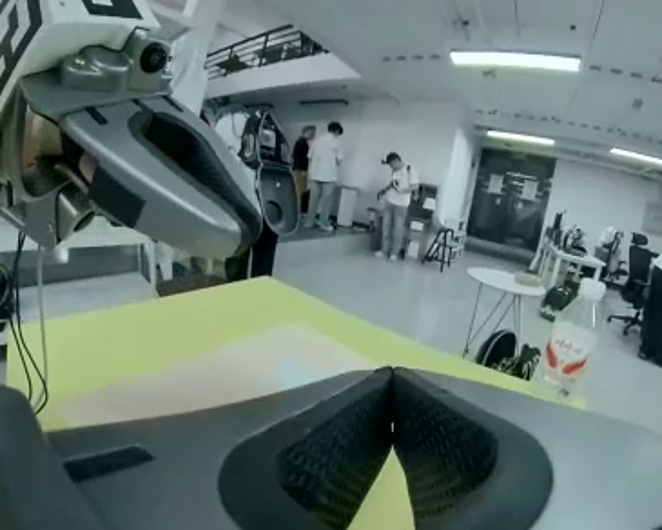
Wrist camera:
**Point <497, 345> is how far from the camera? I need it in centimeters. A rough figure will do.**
131 centimeters

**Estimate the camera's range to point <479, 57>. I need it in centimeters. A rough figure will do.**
185 centimeters

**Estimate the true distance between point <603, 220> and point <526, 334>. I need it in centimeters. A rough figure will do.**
404 centimeters

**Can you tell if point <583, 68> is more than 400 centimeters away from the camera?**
no

